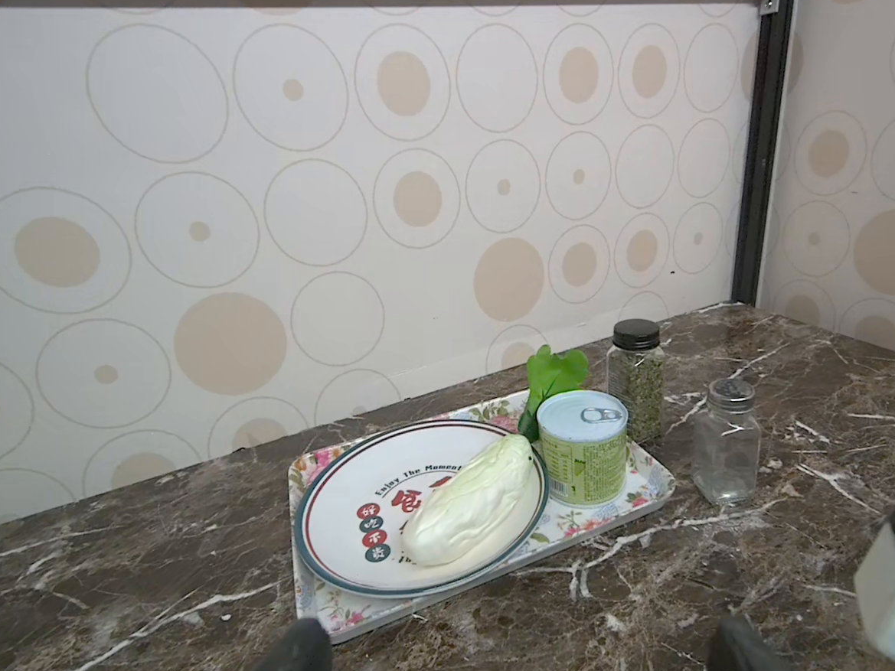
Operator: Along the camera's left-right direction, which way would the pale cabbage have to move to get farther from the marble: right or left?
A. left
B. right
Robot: B
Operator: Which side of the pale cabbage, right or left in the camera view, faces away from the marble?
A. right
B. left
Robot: A
